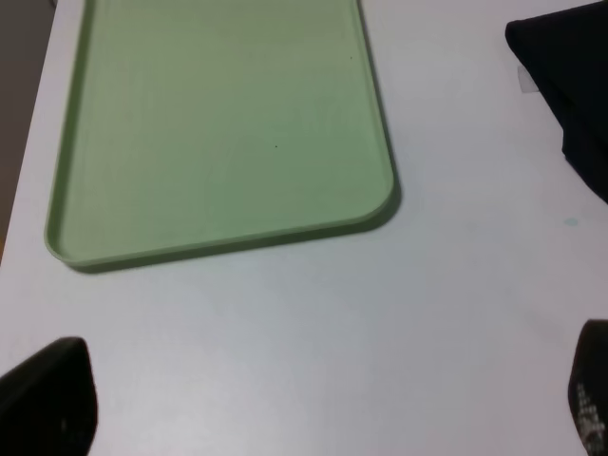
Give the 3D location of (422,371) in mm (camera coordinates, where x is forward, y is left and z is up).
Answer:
(359, -74, -91)

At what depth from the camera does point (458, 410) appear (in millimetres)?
345

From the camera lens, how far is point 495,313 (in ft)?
1.22

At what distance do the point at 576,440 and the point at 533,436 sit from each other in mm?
23

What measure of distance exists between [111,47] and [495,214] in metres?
0.39

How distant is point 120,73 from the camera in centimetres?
54.2

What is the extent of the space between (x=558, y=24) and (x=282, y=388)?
351 millimetres

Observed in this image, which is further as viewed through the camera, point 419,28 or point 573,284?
point 419,28

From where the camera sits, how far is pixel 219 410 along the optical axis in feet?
1.20

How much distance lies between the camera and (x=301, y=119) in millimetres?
478

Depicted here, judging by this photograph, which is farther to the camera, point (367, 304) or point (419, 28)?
point (419, 28)

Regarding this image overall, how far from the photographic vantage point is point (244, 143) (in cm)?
47.4

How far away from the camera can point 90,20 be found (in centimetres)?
58.8

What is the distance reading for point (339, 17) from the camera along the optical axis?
533 millimetres

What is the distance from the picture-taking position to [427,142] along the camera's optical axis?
44.8cm

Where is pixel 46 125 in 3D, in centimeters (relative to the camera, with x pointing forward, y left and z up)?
(52.3, 23.0, 8.9)

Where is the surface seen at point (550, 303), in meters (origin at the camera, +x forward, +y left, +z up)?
(0.369, -0.157, -0.050)

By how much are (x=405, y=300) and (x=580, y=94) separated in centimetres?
20.1

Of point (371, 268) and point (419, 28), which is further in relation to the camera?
point (419, 28)

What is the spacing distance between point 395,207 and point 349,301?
8.1cm

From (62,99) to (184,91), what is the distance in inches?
4.69
